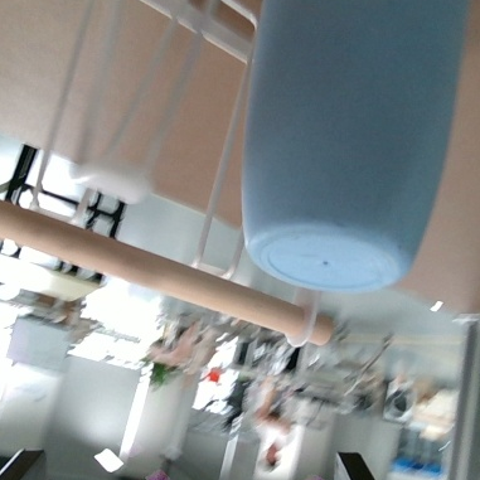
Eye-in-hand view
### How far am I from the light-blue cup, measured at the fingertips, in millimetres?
~120 millimetres.

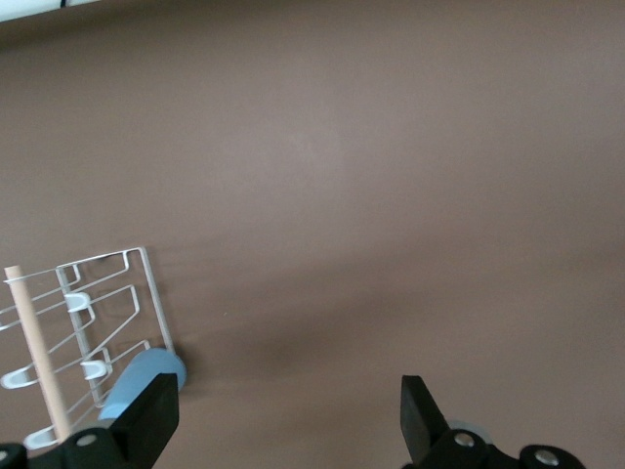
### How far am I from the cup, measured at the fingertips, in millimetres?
~400 millimetres.

